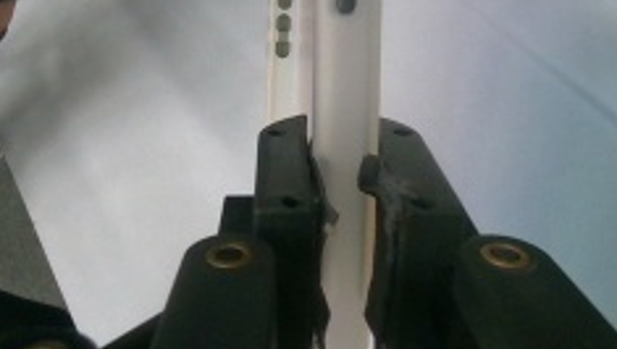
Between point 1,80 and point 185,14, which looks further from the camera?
point 1,80

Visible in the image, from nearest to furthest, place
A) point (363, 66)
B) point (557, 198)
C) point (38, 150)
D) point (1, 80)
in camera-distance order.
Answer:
point (363, 66)
point (557, 198)
point (38, 150)
point (1, 80)

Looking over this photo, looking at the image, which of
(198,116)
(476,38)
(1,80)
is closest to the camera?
(476,38)

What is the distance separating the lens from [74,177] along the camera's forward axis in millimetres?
331

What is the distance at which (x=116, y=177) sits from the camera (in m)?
0.32

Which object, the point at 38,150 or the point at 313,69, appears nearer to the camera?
the point at 313,69

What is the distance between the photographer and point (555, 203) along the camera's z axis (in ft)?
0.73

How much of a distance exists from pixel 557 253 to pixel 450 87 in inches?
3.15

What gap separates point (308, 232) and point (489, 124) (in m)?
0.18

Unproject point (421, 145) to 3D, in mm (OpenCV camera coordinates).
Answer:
(19, -5, 101)

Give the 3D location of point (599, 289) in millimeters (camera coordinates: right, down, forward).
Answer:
(103, 41, 211)

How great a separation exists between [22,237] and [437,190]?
52.32 inches

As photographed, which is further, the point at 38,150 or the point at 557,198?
the point at 38,150

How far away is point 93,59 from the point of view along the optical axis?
1.148 feet

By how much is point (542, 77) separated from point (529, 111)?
0.050 ft

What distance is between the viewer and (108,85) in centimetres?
33.8

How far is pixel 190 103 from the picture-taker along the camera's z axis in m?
0.31

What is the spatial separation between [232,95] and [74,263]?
12.9 centimetres

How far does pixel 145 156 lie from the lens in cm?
31.2

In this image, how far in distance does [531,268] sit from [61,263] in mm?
301

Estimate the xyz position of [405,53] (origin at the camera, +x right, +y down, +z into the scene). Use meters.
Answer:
(0.044, -0.056, 0.263)

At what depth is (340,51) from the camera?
9.0 centimetres

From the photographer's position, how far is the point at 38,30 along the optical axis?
1.247 feet
